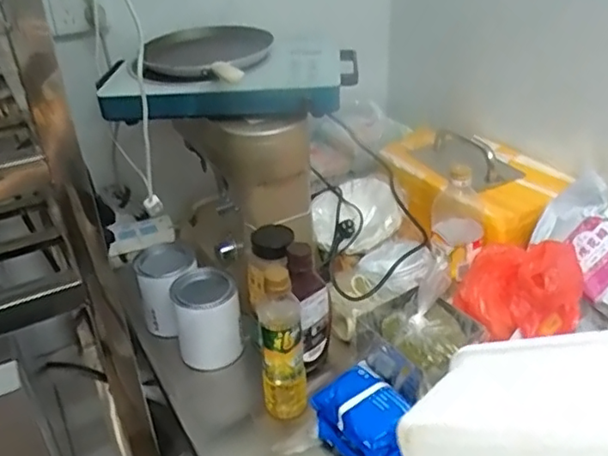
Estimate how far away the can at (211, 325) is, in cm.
94.0
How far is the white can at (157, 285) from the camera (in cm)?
101.1
